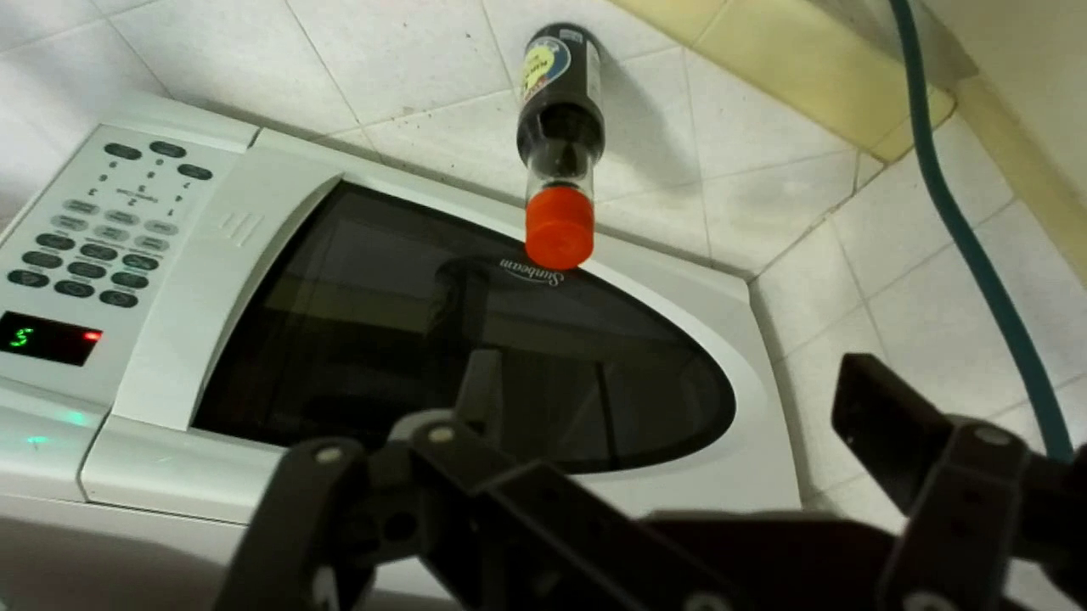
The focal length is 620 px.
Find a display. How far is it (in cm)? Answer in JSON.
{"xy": [39, 338], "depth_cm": 27.9}
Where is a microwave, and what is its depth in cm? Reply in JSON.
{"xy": [261, 287], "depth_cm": 34.2}
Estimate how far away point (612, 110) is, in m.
0.418
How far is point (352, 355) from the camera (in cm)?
34.5
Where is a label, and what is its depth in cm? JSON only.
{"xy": [545, 64], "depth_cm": 34.3}
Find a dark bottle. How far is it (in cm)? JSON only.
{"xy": [560, 124], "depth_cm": 31.3}
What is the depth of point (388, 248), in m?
0.403
